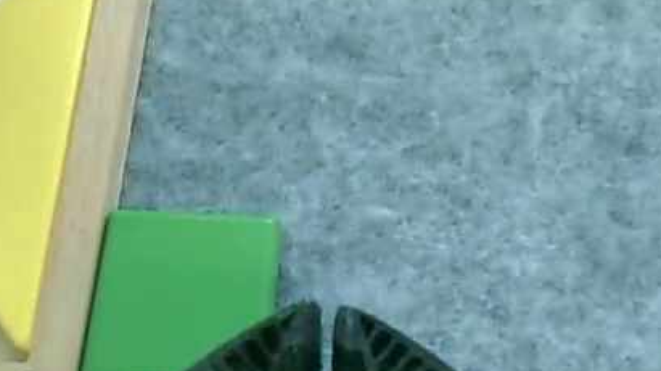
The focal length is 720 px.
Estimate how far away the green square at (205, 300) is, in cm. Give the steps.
Physical size ≈ 3.6 cm
Edges: (95, 296), (275, 304)
Size in pixels = √((275 − 95)² + (304 − 296)²) = 180 px
Distance = focal length × physical size / size in pixels = 720 × 3.6 / 180 = 14.4 cm
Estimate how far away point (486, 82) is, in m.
0.168
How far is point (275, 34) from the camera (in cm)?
17.2
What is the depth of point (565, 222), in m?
0.158
